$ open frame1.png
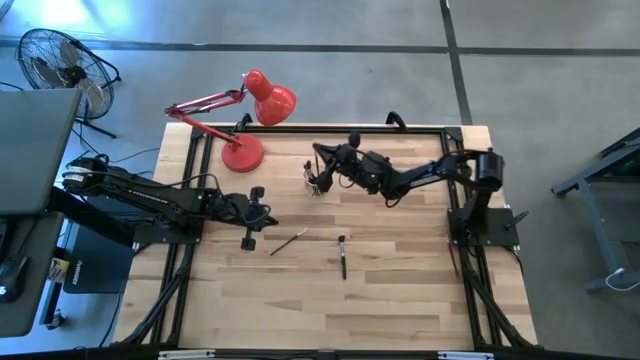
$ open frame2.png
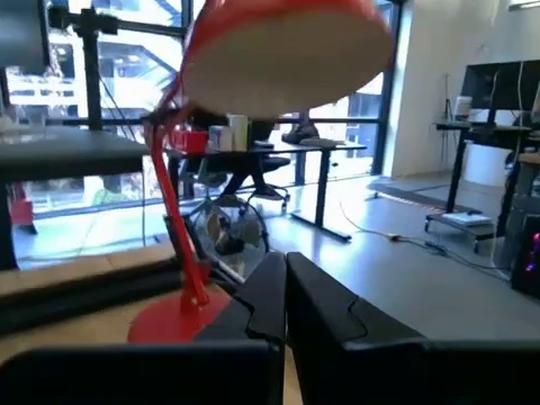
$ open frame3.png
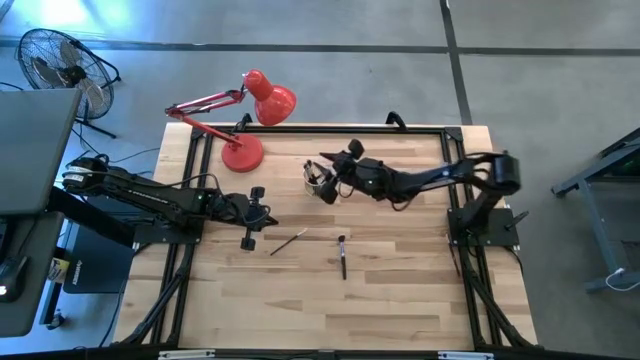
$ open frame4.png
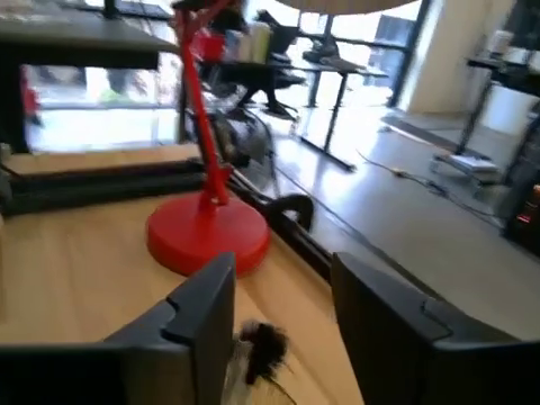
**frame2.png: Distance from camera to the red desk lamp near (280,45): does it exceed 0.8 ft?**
No

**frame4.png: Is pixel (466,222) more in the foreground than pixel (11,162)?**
No

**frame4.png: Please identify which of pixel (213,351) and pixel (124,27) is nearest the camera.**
pixel (213,351)

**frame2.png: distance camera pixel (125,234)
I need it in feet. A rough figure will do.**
10

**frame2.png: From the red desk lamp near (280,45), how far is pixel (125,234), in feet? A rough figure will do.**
10

